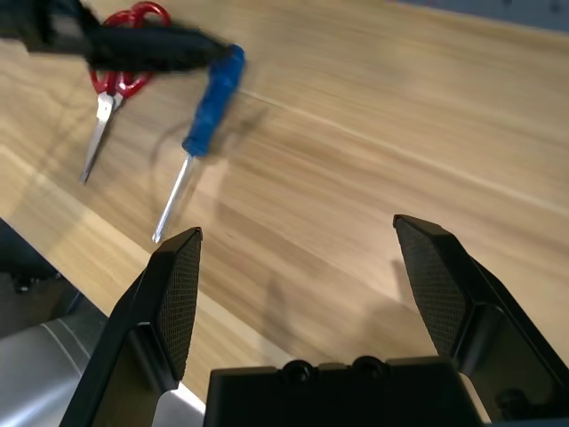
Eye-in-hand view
Query: Compute the norm of the vector from the red scissors at 117,82 to pixel 207,76. Give it in cm.
Result: 8.2 centimetres.
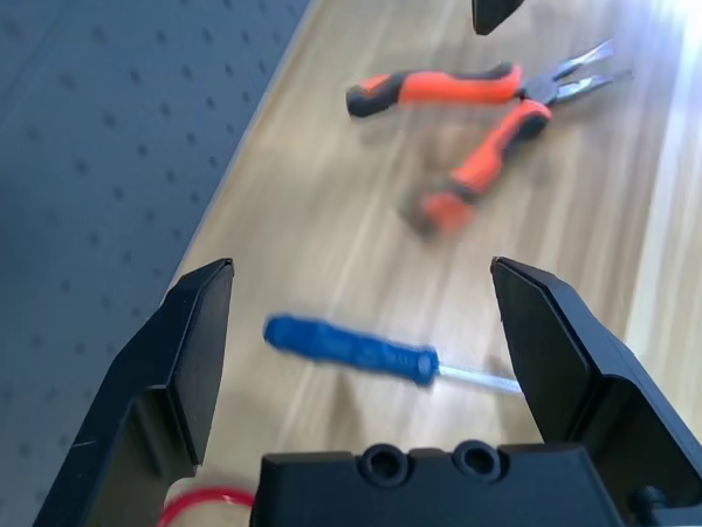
Query: Compute the norm of the vector from the screwdriver at 352,347 to pixel 497,47. Give it in cm.
Result: 19.4 centimetres.
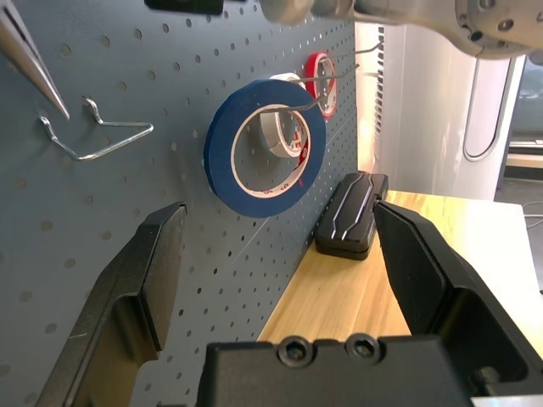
Query: Compute the norm of the vector from the black case at 350,216 to pixel 70,189. Give it in cm.
Result: 38.3 centimetres.
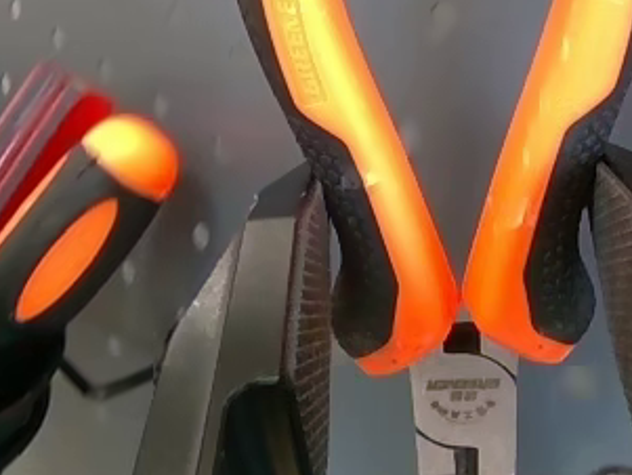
Query: Compute the norm of the vector from the orange-and-black-handled pliers at 570,36 to pixel 509,394. Give it in cm.
Result: 5.5 centimetres.
